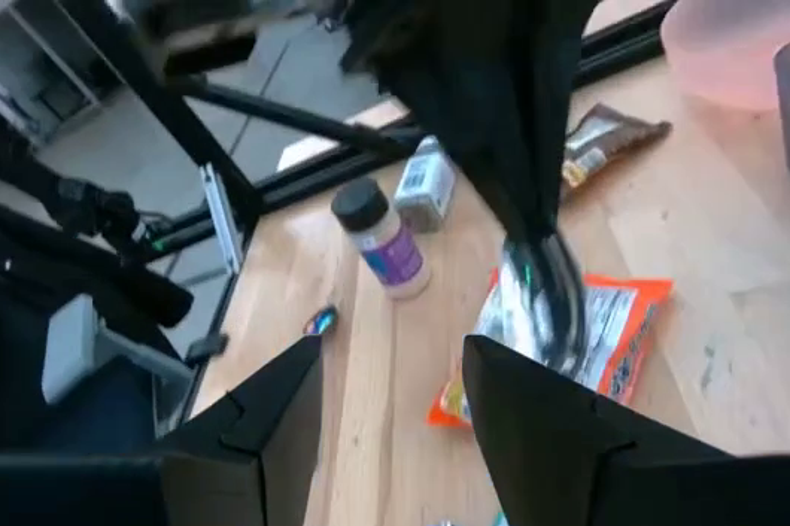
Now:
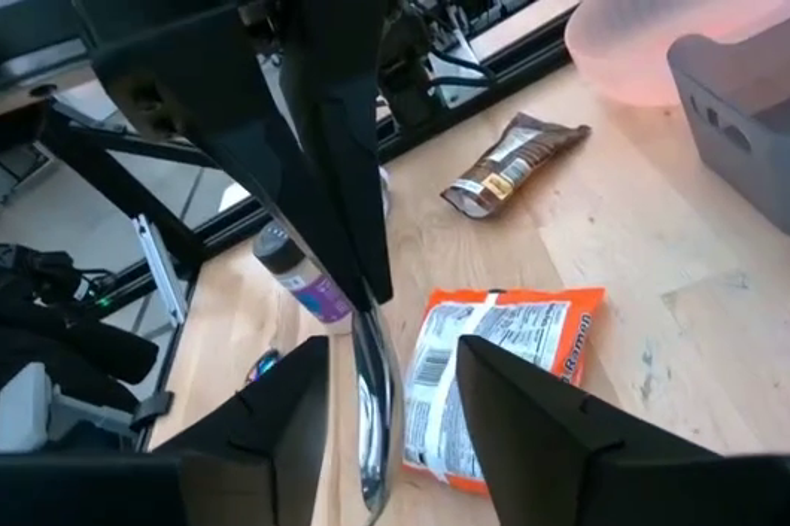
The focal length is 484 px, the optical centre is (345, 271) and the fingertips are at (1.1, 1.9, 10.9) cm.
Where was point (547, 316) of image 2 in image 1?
[614, 301]
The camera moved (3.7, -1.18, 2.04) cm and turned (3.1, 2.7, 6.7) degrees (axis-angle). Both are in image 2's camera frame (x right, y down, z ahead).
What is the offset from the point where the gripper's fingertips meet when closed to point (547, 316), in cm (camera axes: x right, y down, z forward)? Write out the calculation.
Same point in image 1: (614, 301)
Lens distortion: small
Without the rotation = (614, 301) rotated by (-3.1, -2.7, -6.7) degrees = (589, 297)
Disparity in x = 589 − 547 = 42 px
Pixels from centre = 589 − 345 = 244 px
Depth = (focal length × move right − pixels from centre × move ahead) / disparity = (484 × 3.7 − 244 × 2.04) / 42 = (1790.8 − 497.76) / 42 = 1293.04 / 42 = 30.8 cm
Right of the camera = (x − centre x) × depth / focal length = (547 − 345) × 30.8 / 484 = 12.9 cm
Down from the camera = (y − centre y) × depth / focal length = (316 − 271) × 30.8 / 484 = 2.9 cm
From the fingertips = (right, down, depth) − fingertips = (12.9, 2.9, 30.8) − (1.1, 1.9, 10.9) = (11.8, 1.0, 19.9) cm
Between the fingers? no
